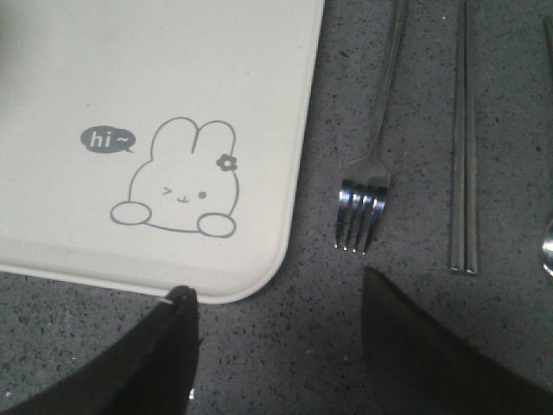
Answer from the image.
**What's the spatial distance between point (437,354) and point (77,240) in centimetres? No need to be exact.**
20

**Estimate the distance between the camera and point (437,354). I need it in centimetres. No need to be exact.**
8

**what depth is point (380,314) at
I need it in centimetres. No need to be exact.**
10

